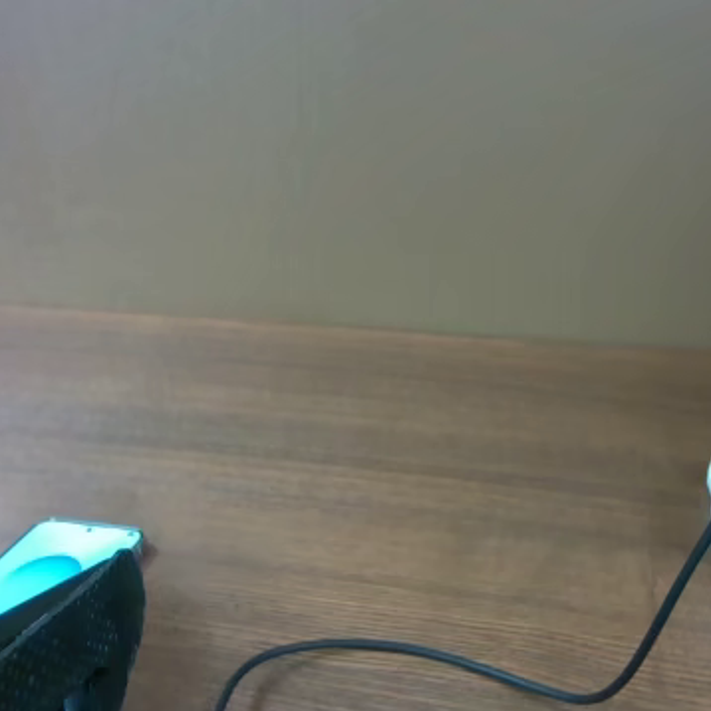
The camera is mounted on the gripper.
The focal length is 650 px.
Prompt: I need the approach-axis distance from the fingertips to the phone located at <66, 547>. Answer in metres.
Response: 0.203

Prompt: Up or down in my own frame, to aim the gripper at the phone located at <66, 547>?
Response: down

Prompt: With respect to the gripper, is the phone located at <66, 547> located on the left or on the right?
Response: left

